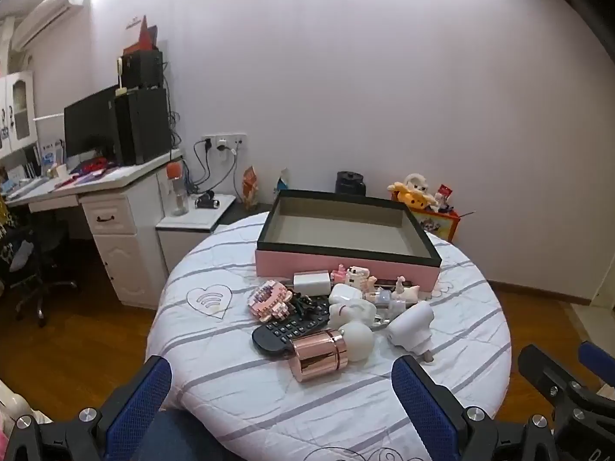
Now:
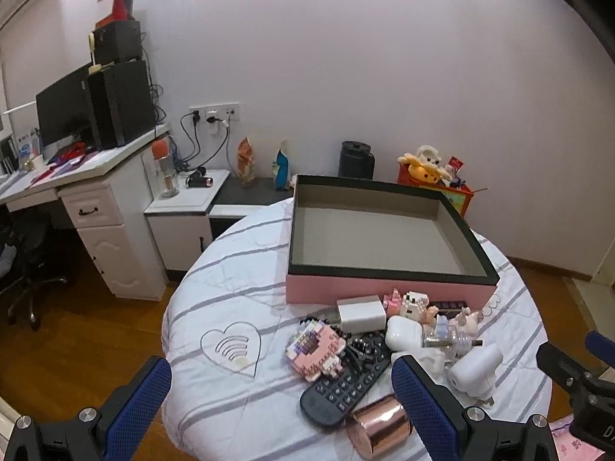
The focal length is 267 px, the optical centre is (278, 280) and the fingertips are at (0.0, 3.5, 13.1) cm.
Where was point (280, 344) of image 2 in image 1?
[246, 298]
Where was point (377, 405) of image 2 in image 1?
[309, 337]
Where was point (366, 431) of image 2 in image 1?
[298, 356]
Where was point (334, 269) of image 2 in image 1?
[294, 246]
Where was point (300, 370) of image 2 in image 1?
[256, 313]
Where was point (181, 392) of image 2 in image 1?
[166, 327]
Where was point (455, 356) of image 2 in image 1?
[392, 317]
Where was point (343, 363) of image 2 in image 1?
[289, 309]
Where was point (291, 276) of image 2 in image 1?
[260, 251]
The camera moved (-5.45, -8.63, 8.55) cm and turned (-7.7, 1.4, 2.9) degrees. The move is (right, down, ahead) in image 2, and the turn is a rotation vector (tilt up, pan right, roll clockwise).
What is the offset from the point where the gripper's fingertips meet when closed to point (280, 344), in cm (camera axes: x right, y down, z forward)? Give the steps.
In image 1: (246, 298)
Lens distortion: small
Without the rotation = (246, 298) rotated by (7.7, -1.4, -2.9) degrees = (239, 264)
Shift in y = 264 - 344 = -80 px
Pixels from centre = 264 - 280 = -16 px
Depth = (focal length * move down - pixels from centre * move ahead) / shift = (267 * (-8.63) - (-16) * 8.55) / (-80) = (-2304.21 - (-136.8)) / (-80) = -2167.41 / (-80) = 27.1 cm
Right of the camera = (x - centre x) * depth / focal length = (280 - 278) * 27.1 / 267 = 0.2 cm
Down from the camera = (y - centre y) * depth / focal length = (344 - 280) * 27.1 / 267 = 6.5 cm
From the fingertips = (right, down, depth) - fingertips = (0.2, 6.5, 27.1) - (0.0, 3.5, 13.1) = (0.2, 3.0, 14.0) cm
If I closed now, would that point be between the fingertips? no
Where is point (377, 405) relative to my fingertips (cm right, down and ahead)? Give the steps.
In image 1: (309, 337)
Lens distortion: too large to triangulate
Depth by eye ~ 19.2 cm
Right of the camera ~ 8.1 cm
Down from the camera ~ 10.3 cm
From the fingertips = (right, down, depth) - fingertips = (8.1, 10.3, 19.2) - (0.0, 3.5, 13.1) = (8.1, 6.8, 6.1) cm
If I closed now, would that point be between the fingertips? no
